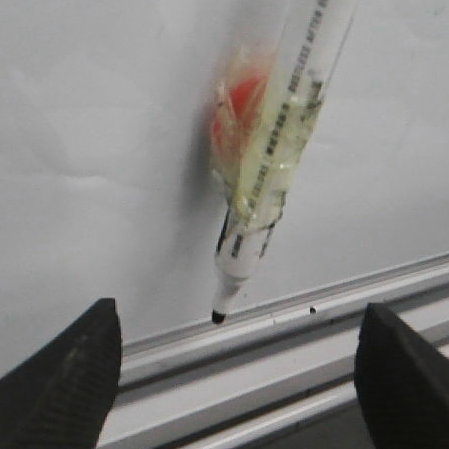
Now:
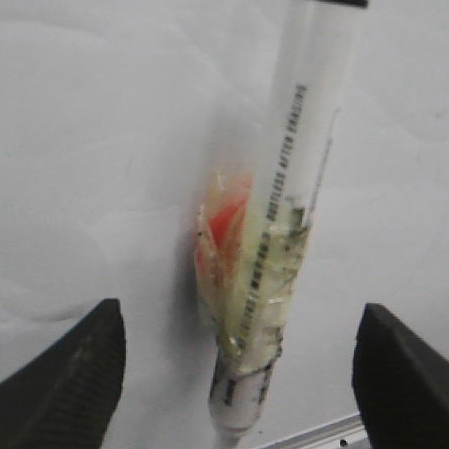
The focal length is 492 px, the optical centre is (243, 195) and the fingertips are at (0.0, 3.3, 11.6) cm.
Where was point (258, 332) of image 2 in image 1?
[267, 194]
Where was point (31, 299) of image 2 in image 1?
[65, 153]
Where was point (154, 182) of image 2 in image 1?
[182, 51]
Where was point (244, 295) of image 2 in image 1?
[259, 160]
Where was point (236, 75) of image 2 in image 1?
out of view
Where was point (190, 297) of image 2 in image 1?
[202, 167]
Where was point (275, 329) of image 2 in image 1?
[282, 192]
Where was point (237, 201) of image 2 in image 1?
[259, 74]
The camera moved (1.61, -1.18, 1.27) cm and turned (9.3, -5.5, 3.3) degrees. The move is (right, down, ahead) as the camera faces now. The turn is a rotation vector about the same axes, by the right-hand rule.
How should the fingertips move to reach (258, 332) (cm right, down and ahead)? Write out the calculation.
Same point in image 1: (267, 194)
Lens distortion: small
Without the rotation = (267, 194) rotated by (-9.3, 5.5, -3.3) degrees = (318, 272)
Shift in x = 318 − 258 = 60 px
Pixels from centre = 318 − 243 = 75 px
Depth = (focal length × move right − pixels from centre × move ahead) ÷ shift = (492 × 1.61 − 75 × 1.27) ÷ 60 = (792.12 − 95.25) ÷ 60 = 696.87 ÷ 60 = 11.6 cm
Right of the camera = (x − centre x) × depth ÷ focal length = (258 − 243) × 11.6 ÷ 492 = 0.4 cm
Down from the camera = (y − centre y) × depth ÷ focal length = (332 − 195) × 11.6 ÷ 492 = 3.2 cm
From the fingertips = (right, down, depth) − fingertips = (0.4, 3.2, 11.6) − (0.0, 3.3, 11.6) = (0.4, -0.1, 0.0) cm
Between the fingers? yes
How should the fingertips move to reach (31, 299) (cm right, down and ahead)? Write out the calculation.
Same point in image 1: (65, 153)
Lens distortion: small
Without the rotation = (65, 153) rotated by (-9.3, 5.5, -3.3) degrees = (117, 242)
Shift in x = 117 − 31 = 86 px
Pixels from centre = 117 − 243 = -126 px
Depth = (focal length × move right − pixels from centre × move ahead) ÷ shift = (492 × 1.61 − (-126) × 1.27) ÷ 86 = (792.12 − (-160.02)) ÷ 86 = 952.14 ÷ 86 = 11.1 cm
Right of the camera = (x − centre x) × depth ÷ focal length = (31 − 243) × 11.1 ÷ 492 = -4.8 cm
Down from the camera = (y − centre y) × depth ÷ focal length = (299 − 195) × 11.1 ÷ 492 = 2.3 cm
From the fingertips = (right, down, depth) − fingertips = (-4.8, 2.3, 11.1) − (0.0, 3.3, 11.6) = (-4.8, -1.0, -0.5) cm
Between the fingers? maybe
